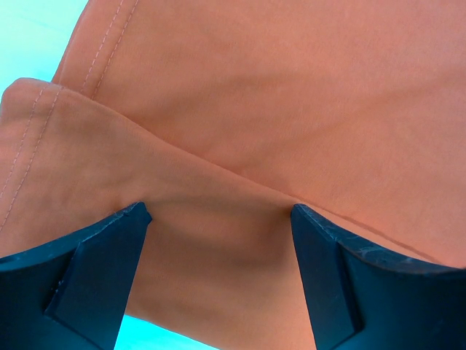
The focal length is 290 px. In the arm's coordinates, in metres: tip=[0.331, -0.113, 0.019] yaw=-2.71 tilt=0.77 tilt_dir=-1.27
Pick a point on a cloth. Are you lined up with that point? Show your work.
Cloth: at (220, 113)
Where the gripper would land, going straight down: (217, 209)
Offset right in the picture: about 0.003 m
Offset up in the picture: about 0.049 m
Picture right, in the arm's axes = (cos(yaw), sin(yaw)) = (cos(-2.71), sin(-2.71)) = (-0.908, -0.418)
Picture up, in the arm's axes = (-sin(yaw), cos(yaw)) = (0.418, -0.908)
Move = offset right * picture right + offset up * picture up = 0.003 * (-0.908, -0.418) + 0.049 * (0.418, -0.908) = (0.018, -0.046) m
Target = tip + move = (0.331, -0.113) + (0.018, -0.046) = (0.349, -0.159) m
Length of the move = sqrt(0.018^2 + (-0.046)^2) = 0.049 m
Lined up (within 0.02 m)? 0.049 >= 0.02, so no
